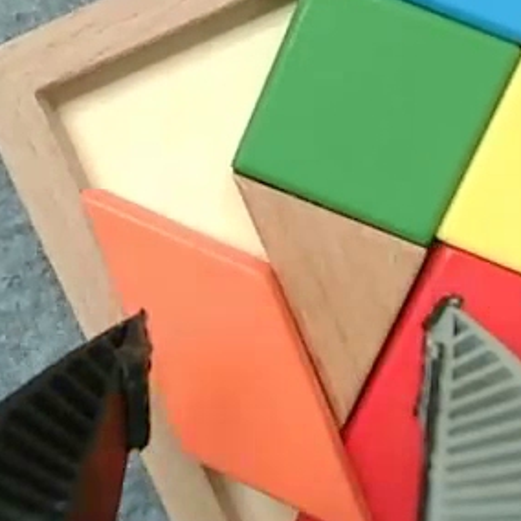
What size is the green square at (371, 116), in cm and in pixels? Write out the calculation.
Physical span ≈ 3.5 cm
Endpoints: (333, 209), (417, 6)
Span in pixels = sqrt((417 - 333)^2 + (209 - 6)^2) = 220 px
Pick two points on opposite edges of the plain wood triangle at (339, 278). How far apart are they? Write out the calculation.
Physical span ≈ 2.3 cm
Endpoints: (286, 301), (415, 246)
Span in pixels = sqrt((415 - 286)^2 + (301 - 246)^2) = 140 px
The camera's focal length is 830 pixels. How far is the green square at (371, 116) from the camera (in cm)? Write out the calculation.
Depth = focal length * physical span / span in pixels = 830 * 3.5 / 220 = 13.2 cm
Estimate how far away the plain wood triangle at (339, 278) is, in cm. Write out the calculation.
Depth = focal length * physical span / span in pixels = 830 * 2.3 / 140 = 13.6 cm
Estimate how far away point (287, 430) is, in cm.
14.3
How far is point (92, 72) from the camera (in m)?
0.145
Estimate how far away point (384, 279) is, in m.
0.138
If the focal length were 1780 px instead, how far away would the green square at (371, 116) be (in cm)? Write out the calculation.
Depth = focal length * physical span / span in pixels = 1780 * 3.5 / 220 = 28.3 cm
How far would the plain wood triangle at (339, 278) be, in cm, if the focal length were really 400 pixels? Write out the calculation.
Depth = focal length * physical span / span in pixels = 400 * 2.3 / 140 = 6.6 cm
